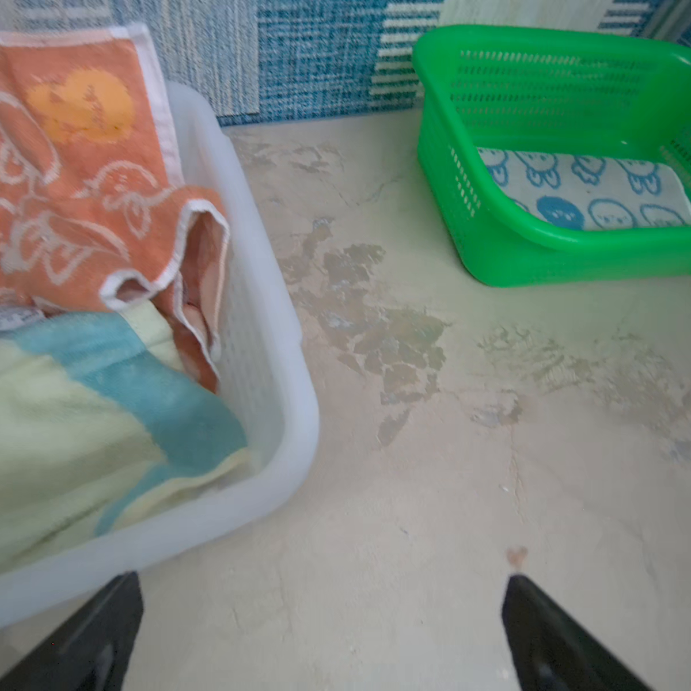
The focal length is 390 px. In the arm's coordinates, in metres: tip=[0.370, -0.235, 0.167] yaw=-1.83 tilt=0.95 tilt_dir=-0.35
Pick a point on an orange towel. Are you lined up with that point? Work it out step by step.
Orange towel: at (58, 217)
Where the gripper would land if lowered vertically: (286, 554)
Offset right in the picture ≈ -0.133 m
Offset up in the picture ≈ 0.155 m
Picture right, in the arm's axes = (cos(yaw), sin(yaw)) = (cos(-1.83), sin(-1.83)) = (-0.256, -0.967)
Picture up, in the arm's axes = (-sin(yaw), cos(yaw)) = (0.967, -0.256)
Move = offset right * picture right + offset up * picture up = -0.133 * (-0.256, -0.967) + 0.155 * (0.967, -0.256) = (0.184, 0.089) m
New position = tip + move = (0.370, -0.235) + (0.184, 0.089) = (0.554, -0.146) m
Length of the move = sqrt(0.184^2 + 0.089^2) = 0.204 m
Lined up (within 0.02 m)? 0.204 >= 0.02, so no
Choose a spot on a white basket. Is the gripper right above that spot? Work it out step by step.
White basket: at (185, 526)
Where the gripper would land if lowered vertically: (286, 554)
Offset right in the picture ≈ -0.041 m
Offset up in the picture ≈ 0.009 m
Picture right, in the arm's axes = (cos(yaw), sin(yaw)) = (cos(-1.83), sin(-1.83)) = (-0.256, -0.967)
Picture up, in the arm's axes = (-sin(yaw), cos(yaw)) = (0.967, -0.256)
Move = offset right * picture right + offset up * picture up = -0.041 * (-0.256, -0.967) + 0.009 * (0.967, -0.256) = (0.019, 0.037) m
New position = tip + move = (0.370, -0.235) + (0.019, 0.037) = (0.389, -0.198) m
Length of the move = sqrt(0.019^2 + 0.037^2) = 0.042 m
Lined up (within 0.02 m)? 0.042 >= 0.02, so no
